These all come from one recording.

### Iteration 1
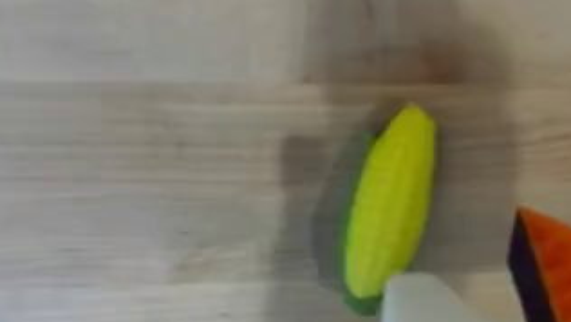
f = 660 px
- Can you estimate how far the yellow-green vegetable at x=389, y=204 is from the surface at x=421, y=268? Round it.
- ~2 inches.
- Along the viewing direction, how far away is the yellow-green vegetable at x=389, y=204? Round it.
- ~11 inches.
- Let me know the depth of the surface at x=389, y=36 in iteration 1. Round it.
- ~11 inches.
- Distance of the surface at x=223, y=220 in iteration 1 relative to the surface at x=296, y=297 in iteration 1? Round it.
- ~2 inches.

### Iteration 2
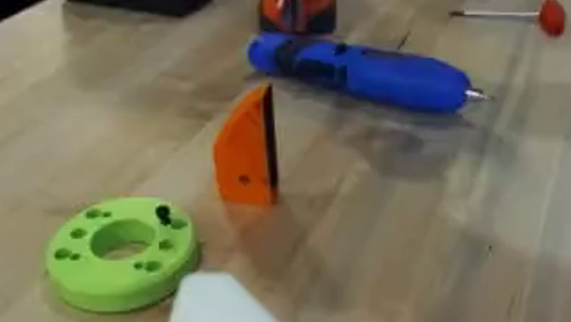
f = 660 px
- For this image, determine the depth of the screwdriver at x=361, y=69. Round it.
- ~22 inches.
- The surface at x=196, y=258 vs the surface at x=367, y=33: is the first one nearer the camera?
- Yes.
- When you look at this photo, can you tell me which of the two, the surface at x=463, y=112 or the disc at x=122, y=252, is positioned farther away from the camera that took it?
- The surface at x=463, y=112.
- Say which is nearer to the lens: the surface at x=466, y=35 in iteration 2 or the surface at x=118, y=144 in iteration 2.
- The surface at x=118, y=144 in iteration 2.
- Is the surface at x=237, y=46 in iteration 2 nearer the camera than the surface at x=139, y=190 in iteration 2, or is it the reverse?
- The surface at x=139, y=190 in iteration 2.
